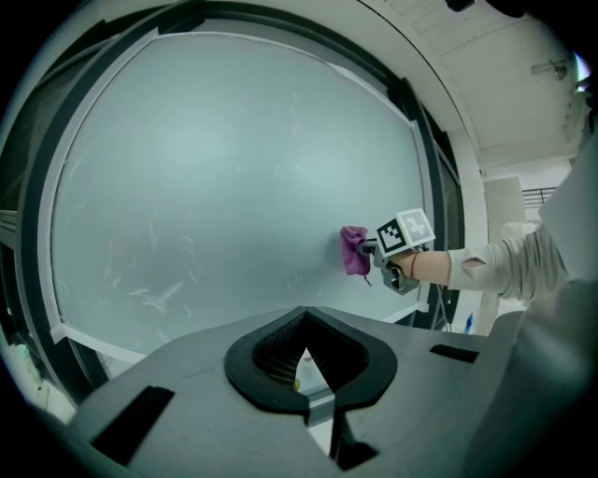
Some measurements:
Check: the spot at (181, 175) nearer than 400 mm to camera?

Yes

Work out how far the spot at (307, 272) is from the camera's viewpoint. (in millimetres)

365 mm

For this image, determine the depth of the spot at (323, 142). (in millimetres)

386 mm

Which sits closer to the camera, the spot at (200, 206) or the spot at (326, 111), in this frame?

The spot at (200, 206)

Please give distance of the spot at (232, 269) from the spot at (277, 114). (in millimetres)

439 mm

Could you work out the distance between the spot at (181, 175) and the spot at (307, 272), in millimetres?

383 mm

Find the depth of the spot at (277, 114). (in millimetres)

327 mm

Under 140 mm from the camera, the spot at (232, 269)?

No

